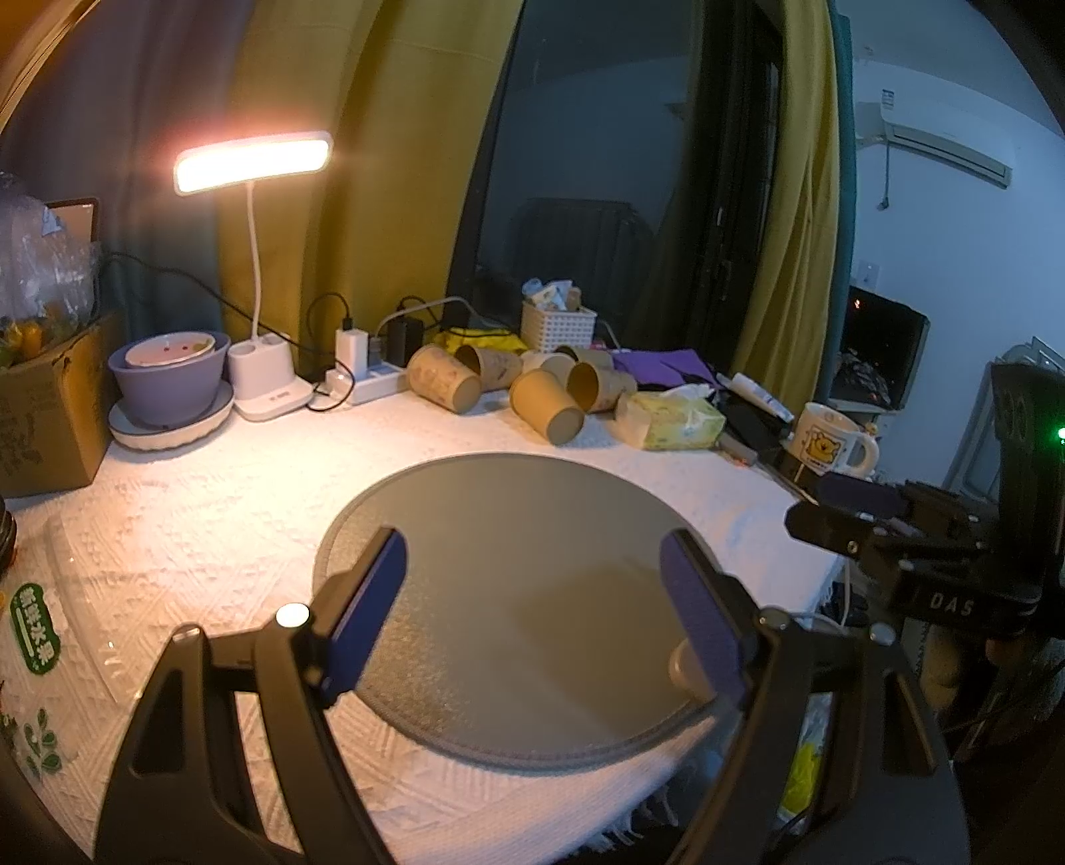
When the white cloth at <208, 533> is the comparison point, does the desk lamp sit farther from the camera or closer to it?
farther
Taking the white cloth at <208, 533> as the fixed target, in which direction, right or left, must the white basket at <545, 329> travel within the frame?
left
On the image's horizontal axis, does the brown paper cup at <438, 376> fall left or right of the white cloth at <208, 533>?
right
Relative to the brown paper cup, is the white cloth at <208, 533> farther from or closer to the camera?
closer
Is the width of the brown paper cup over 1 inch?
Yes.
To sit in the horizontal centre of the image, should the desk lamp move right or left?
right
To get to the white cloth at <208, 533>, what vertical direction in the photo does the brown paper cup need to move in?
down
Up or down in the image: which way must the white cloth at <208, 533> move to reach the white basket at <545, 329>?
up
